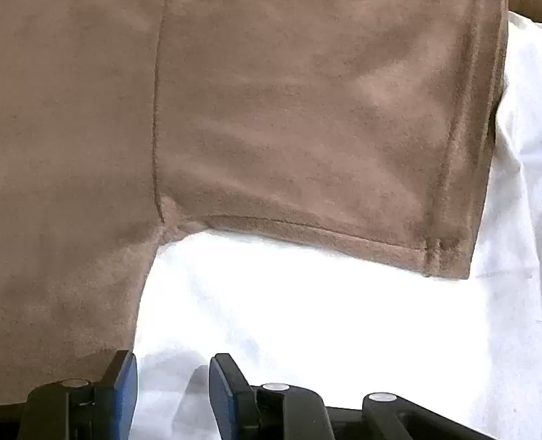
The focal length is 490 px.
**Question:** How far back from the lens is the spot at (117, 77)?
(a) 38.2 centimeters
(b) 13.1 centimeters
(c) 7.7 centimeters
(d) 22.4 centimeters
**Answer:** (d)

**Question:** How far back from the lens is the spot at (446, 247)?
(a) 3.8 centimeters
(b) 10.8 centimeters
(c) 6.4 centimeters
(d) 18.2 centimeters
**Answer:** (d)

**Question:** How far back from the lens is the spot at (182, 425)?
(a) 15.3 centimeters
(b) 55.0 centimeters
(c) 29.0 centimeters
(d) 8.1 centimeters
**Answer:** (a)

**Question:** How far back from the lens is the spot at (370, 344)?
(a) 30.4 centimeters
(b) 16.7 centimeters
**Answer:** (b)

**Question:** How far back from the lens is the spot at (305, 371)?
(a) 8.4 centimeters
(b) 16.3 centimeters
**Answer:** (b)

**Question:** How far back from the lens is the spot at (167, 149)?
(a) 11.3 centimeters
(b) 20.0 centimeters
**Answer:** (b)

